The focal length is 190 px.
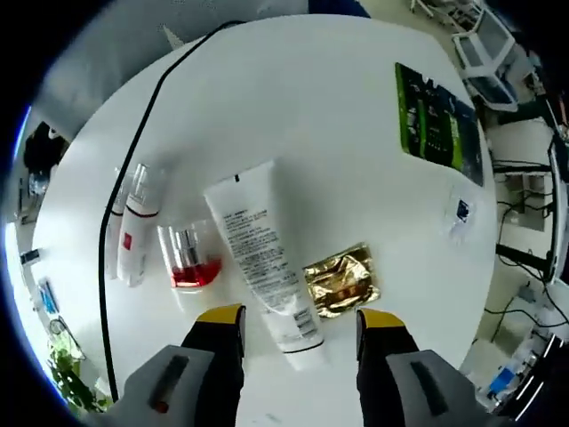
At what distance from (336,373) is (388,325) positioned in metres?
0.181

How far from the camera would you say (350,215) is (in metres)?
0.152

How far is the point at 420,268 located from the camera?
16.5 cm

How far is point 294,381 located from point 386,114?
0.323 metres

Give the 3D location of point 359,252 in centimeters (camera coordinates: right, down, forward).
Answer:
(5.5, 2.6, 15.7)

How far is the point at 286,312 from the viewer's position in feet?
0.439

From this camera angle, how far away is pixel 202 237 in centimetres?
14.8

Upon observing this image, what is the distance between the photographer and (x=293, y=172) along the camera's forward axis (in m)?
0.145

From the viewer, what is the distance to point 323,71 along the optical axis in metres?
0.132

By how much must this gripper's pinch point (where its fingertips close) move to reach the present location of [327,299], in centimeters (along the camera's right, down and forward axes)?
(1.7, 1.5, 3.3)

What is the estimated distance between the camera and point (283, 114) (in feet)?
0.450

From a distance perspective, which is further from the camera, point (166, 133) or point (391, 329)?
point (166, 133)

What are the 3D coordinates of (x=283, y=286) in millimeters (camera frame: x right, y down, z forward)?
(-10, 48, 136)

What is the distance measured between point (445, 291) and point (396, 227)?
0.132 metres

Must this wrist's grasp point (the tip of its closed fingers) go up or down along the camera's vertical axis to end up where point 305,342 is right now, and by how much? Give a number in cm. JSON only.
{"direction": "down", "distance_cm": 4.6}

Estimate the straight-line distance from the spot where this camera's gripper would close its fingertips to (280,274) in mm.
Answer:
30

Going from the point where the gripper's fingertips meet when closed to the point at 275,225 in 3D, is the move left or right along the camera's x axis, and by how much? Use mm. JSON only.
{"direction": "left", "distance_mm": 28}

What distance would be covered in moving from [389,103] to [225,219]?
0.186 metres

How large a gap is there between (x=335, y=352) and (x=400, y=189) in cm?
18.7

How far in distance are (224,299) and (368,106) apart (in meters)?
0.224

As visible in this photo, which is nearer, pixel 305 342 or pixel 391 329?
pixel 391 329

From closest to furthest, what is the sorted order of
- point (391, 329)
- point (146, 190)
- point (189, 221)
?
point (391, 329), point (146, 190), point (189, 221)

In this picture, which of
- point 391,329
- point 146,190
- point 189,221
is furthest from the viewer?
point 189,221

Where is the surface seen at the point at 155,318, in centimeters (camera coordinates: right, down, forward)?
(-17.3, 11.7, 15.8)

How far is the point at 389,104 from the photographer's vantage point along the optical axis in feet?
0.457

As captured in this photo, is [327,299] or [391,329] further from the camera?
[327,299]

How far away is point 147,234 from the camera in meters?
0.130
